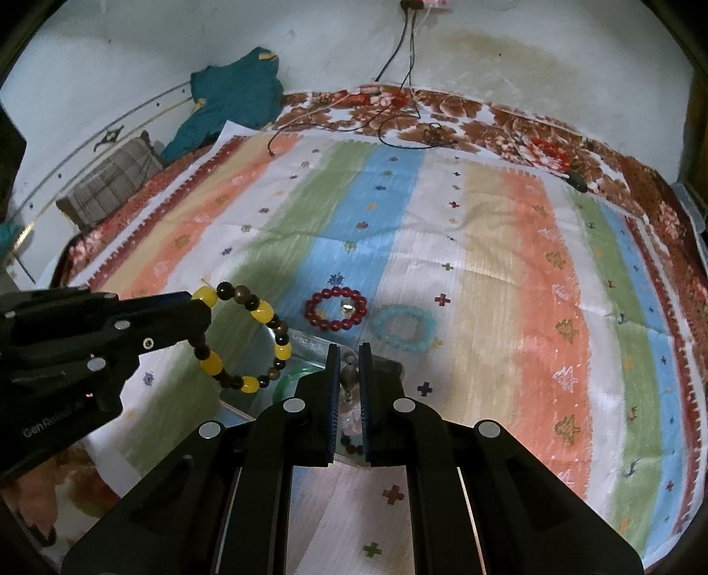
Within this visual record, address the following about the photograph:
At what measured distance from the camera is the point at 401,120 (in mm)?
705

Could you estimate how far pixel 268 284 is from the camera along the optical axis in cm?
36.1

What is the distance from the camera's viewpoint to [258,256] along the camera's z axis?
0.394m

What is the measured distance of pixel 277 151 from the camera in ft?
2.065

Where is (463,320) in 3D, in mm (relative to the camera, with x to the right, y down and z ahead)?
(132, 38, 310)

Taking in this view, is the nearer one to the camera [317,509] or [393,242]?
[317,509]

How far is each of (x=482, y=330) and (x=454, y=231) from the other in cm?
17.6

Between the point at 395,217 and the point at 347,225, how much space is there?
81mm

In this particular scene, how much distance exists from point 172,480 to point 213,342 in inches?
11.42

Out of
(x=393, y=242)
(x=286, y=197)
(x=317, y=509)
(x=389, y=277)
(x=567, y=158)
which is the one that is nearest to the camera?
(x=317, y=509)

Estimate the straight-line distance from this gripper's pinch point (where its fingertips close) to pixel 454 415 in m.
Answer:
0.178

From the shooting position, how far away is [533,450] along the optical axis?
0.672 ft

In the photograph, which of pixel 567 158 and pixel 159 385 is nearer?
pixel 159 385

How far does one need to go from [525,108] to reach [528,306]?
814mm

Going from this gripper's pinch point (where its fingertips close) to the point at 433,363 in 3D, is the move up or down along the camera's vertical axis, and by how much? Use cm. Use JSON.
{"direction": "down", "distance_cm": 4.5}

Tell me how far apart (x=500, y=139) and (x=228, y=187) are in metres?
0.746

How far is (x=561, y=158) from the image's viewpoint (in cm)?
56.1

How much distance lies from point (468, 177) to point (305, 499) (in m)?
0.618

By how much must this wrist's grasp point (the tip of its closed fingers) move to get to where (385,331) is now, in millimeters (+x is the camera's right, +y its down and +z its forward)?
(36, 13, 181)

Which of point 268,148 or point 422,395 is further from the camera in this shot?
point 268,148

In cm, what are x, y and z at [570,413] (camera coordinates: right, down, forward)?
(25.6, 14.7, 22.0)

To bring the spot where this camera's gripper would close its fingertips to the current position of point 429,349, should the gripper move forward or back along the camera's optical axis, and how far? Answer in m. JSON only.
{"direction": "forward", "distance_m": 0.162}

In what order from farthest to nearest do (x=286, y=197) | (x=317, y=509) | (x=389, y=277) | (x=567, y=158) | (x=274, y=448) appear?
(x=567, y=158)
(x=286, y=197)
(x=389, y=277)
(x=317, y=509)
(x=274, y=448)

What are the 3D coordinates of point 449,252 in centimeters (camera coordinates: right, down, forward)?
(13.9, -5.4, 37.5)

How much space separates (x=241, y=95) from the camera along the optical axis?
735 millimetres

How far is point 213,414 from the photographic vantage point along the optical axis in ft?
0.811

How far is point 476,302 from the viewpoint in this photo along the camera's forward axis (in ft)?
1.064
